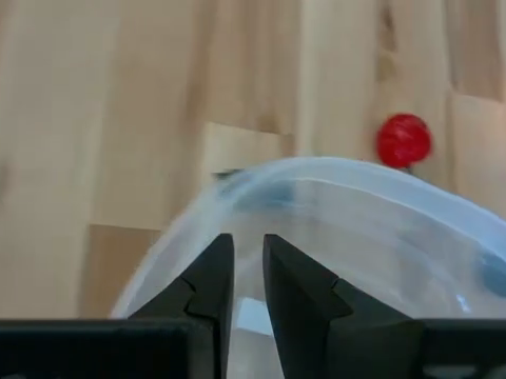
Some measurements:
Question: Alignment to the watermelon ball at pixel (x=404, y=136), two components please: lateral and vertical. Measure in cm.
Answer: 7.8 centimetres to the right / 2.5 centimetres up

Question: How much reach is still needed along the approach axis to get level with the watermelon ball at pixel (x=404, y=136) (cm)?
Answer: 6.9 centimetres

